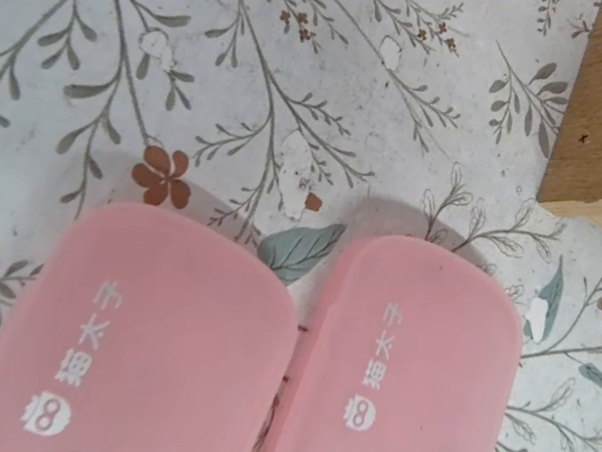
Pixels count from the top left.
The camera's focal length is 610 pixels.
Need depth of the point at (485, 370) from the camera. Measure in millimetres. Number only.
207
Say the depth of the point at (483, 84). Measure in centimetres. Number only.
23.2
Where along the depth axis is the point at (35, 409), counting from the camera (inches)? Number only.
6.6
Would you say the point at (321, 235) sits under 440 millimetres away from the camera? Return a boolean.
True
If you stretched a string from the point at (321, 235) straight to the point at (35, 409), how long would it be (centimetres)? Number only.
9.3
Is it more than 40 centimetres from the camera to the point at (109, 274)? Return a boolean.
False
